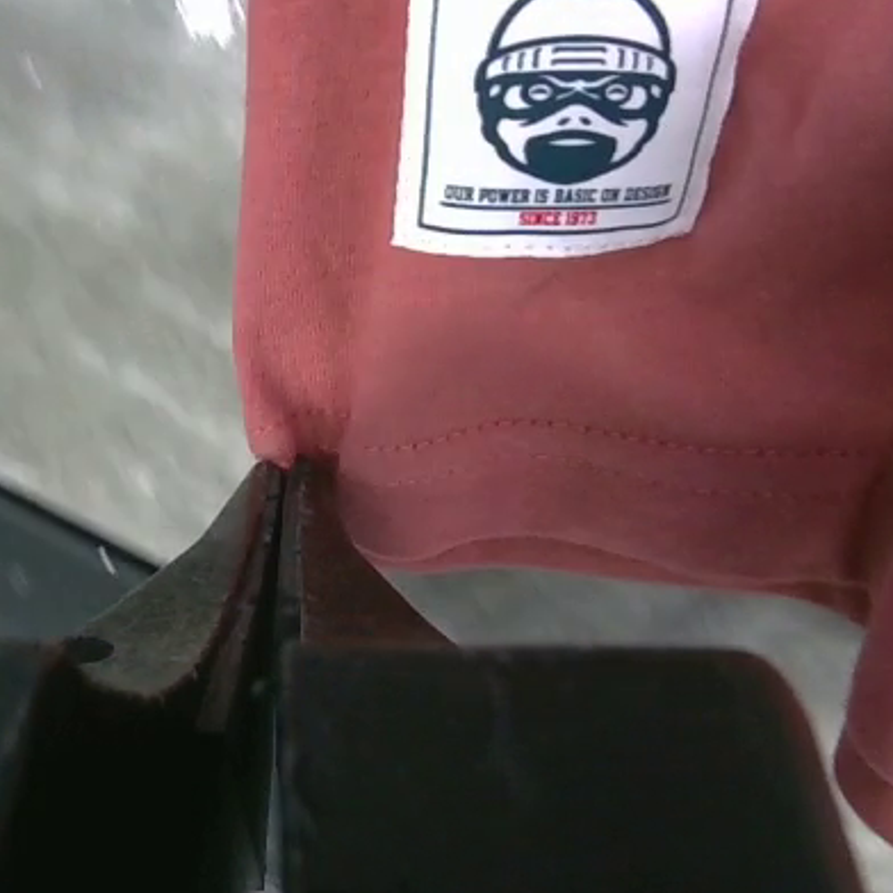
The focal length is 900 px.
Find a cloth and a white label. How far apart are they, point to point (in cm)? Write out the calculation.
Cloth: pixel (768, 402), depth ≈ 12.3 cm
White label: pixel (582, 10), depth ≈ 10.5 cm
Gap across the image ≈ 5.6 cm
Depth gap = 12.3 - 10.5 = 1.8 cm
Straight-line distance = √(gap across the image² + depth gap²) = √(5.6² + 1.8²) = 5.9 cm
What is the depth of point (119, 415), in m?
0.161
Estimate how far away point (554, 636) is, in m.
0.154
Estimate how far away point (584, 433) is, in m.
0.132
